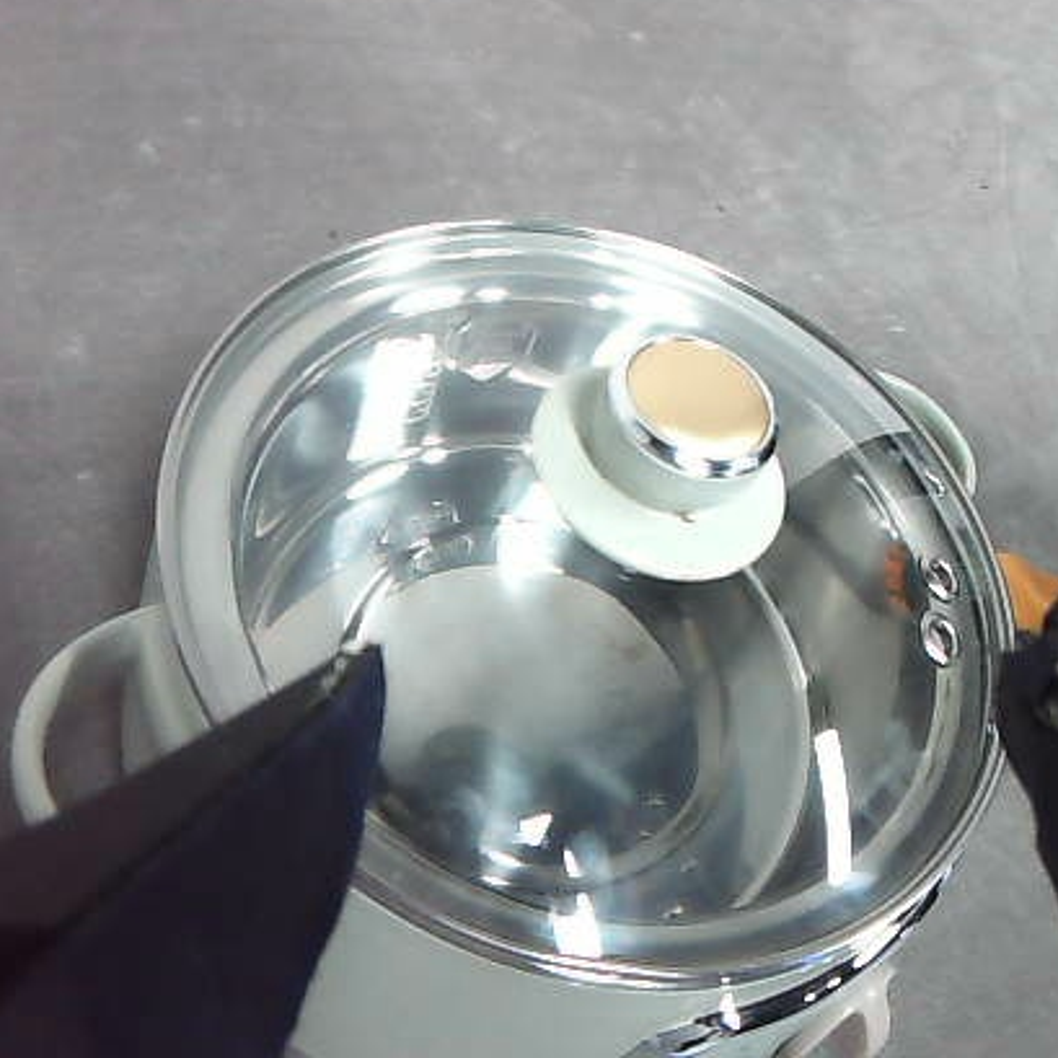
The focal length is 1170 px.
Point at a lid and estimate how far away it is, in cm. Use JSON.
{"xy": [601, 728], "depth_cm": 42.0}
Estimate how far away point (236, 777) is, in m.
0.097
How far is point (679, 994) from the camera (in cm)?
25.5
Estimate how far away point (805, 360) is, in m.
0.410
